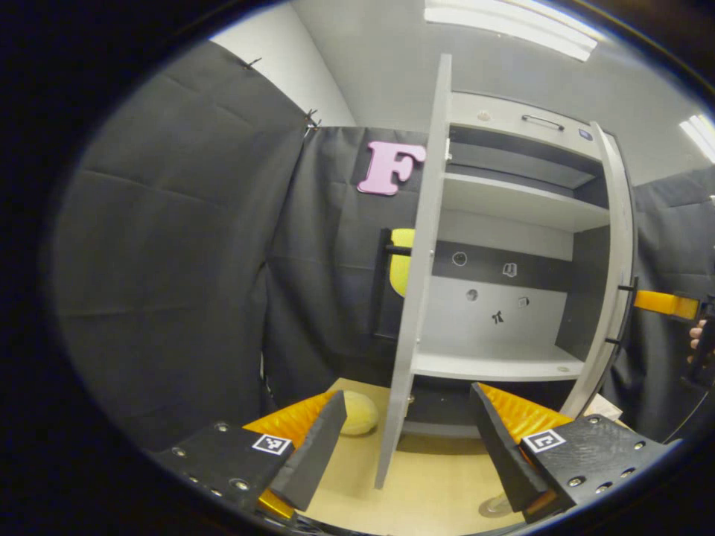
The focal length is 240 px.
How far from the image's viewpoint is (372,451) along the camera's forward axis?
459 mm

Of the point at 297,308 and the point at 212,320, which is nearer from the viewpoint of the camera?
the point at 212,320

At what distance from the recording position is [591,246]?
0.440 meters

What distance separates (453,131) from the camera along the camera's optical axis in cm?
45.5

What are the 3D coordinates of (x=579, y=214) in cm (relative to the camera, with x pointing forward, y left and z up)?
(38.8, -54.8, 16.5)

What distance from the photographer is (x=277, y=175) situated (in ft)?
3.153

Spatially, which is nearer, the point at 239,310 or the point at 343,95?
the point at 239,310

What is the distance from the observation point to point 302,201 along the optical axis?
39.72 inches

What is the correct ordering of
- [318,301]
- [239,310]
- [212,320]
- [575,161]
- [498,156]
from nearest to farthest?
[575,161], [498,156], [212,320], [239,310], [318,301]

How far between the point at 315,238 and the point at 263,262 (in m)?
0.255

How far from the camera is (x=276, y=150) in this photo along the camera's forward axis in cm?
92.0

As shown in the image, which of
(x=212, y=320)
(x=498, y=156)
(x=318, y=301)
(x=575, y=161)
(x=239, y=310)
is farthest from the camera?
(x=318, y=301)

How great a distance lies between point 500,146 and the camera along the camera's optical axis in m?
0.461

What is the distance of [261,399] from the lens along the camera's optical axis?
87.8 centimetres

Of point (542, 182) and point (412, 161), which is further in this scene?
point (412, 161)

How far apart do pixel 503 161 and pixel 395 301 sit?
69.4cm

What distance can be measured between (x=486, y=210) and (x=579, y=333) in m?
0.515

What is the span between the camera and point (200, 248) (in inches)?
25.99

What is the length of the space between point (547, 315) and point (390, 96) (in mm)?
2359

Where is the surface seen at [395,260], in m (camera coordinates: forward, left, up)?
(0.926, -0.150, 0.035)

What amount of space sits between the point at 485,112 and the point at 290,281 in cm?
95.1

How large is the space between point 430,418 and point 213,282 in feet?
2.686

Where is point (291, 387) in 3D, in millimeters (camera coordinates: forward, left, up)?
(953, 334, -617)
